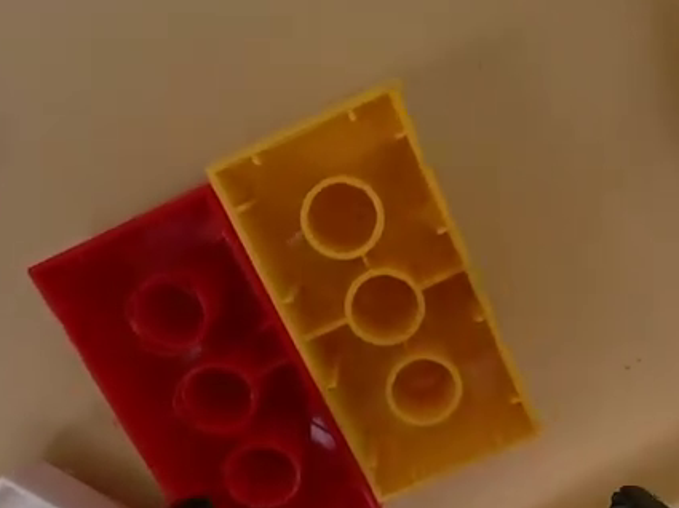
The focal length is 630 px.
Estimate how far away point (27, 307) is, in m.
0.123
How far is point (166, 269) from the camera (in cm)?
10.5
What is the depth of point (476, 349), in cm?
11.1
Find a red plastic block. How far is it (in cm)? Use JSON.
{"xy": [182, 342], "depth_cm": 10.5}
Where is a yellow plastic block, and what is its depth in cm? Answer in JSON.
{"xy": [336, 206], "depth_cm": 10.3}
